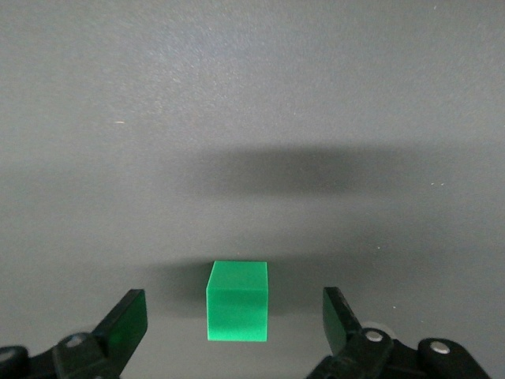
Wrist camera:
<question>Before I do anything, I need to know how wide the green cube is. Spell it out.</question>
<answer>thirty-four millimetres</answer>
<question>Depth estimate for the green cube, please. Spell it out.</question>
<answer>one hundred seventy-one millimetres</answer>
